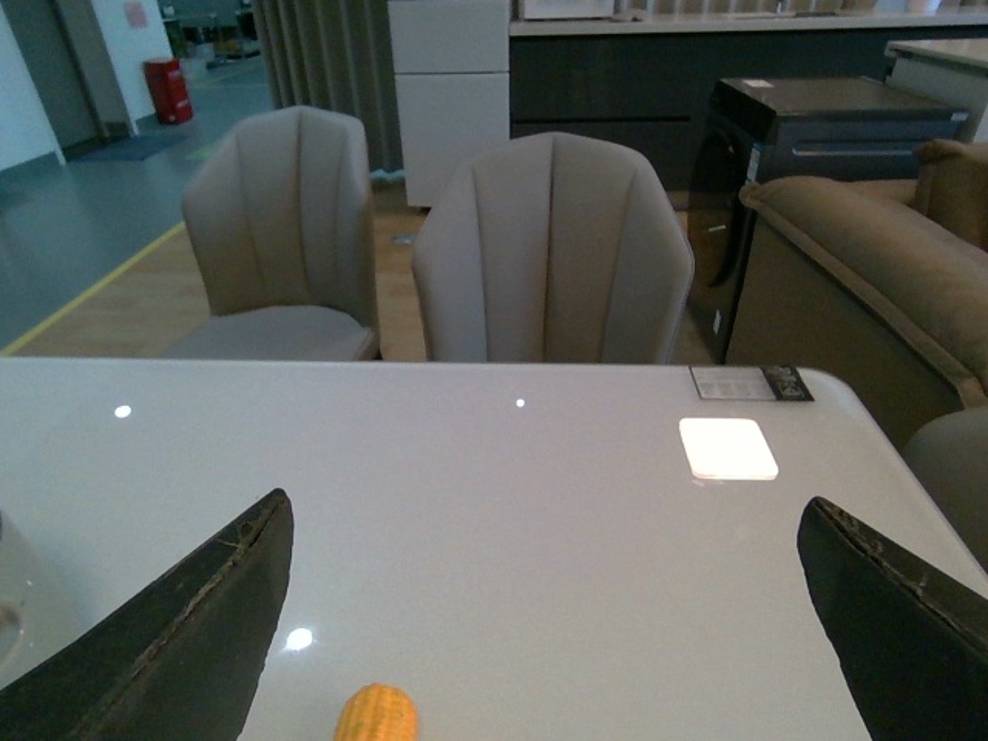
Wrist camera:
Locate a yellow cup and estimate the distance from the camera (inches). The camera can't see the yellow cup from here.
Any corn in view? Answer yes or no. Yes.
